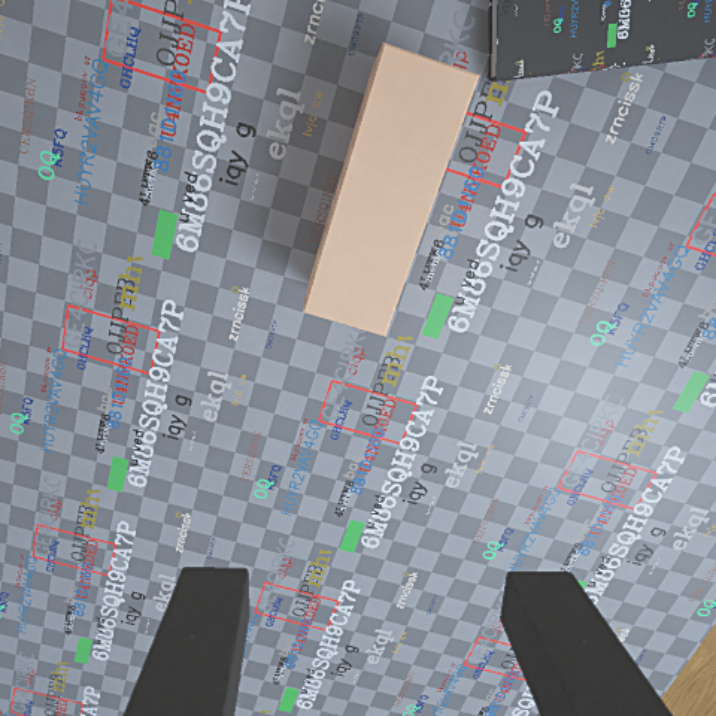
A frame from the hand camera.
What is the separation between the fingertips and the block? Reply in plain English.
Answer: Distance is 0.281 m.
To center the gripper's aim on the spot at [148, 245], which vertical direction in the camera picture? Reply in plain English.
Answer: Go up.
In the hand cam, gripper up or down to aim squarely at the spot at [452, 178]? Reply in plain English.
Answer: Up.
